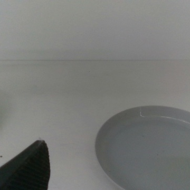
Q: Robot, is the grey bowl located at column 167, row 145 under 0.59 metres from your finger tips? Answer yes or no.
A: yes
